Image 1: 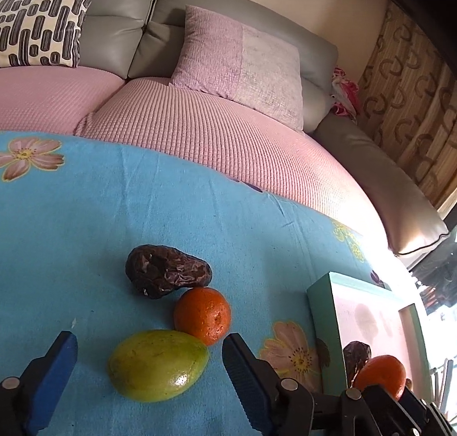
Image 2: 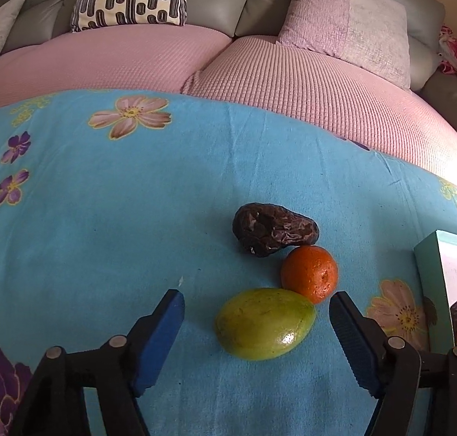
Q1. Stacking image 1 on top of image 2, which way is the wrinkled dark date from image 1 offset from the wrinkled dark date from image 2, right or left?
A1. Left.

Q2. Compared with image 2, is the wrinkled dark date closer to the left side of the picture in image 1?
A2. Yes.

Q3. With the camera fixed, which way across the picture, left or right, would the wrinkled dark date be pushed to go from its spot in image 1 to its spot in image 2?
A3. Right.

